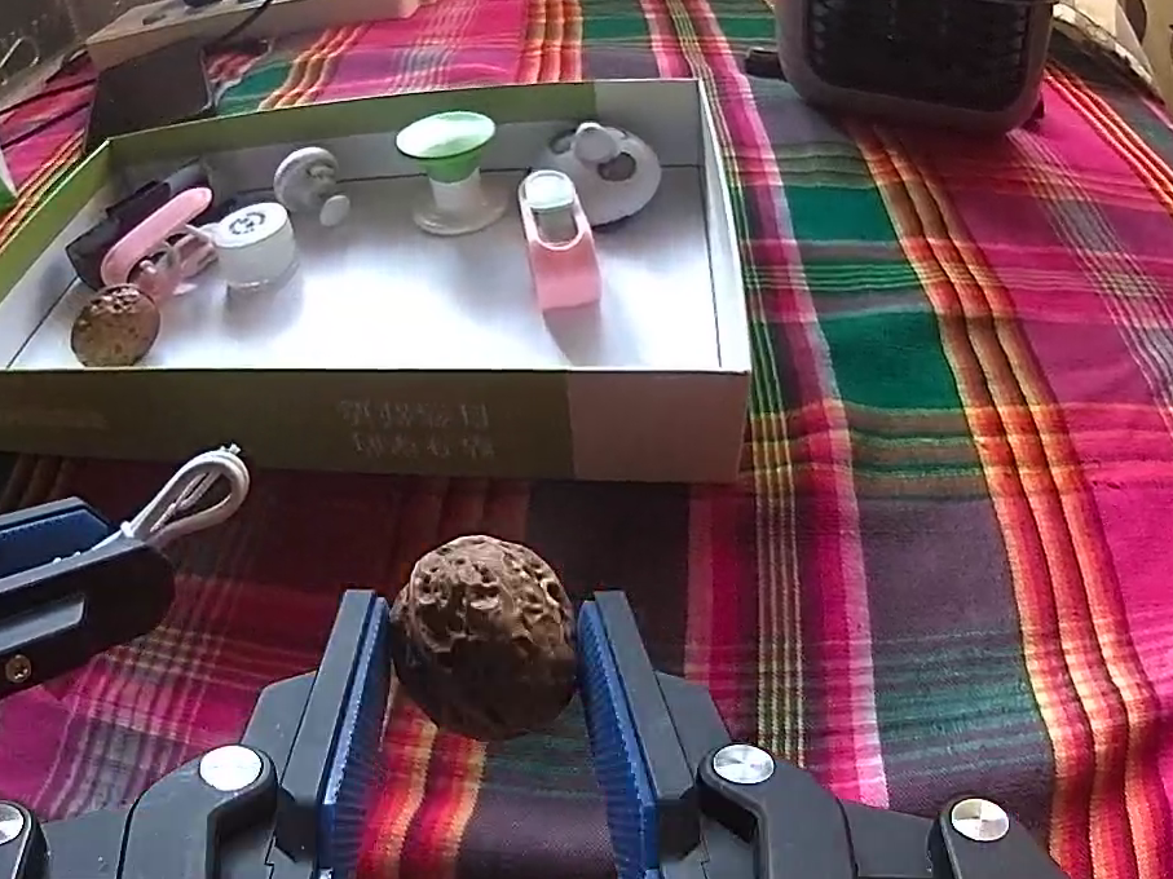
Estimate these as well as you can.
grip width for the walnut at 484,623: 1.0 inches
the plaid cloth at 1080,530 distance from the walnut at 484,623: 5.9 inches
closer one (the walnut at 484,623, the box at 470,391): the walnut
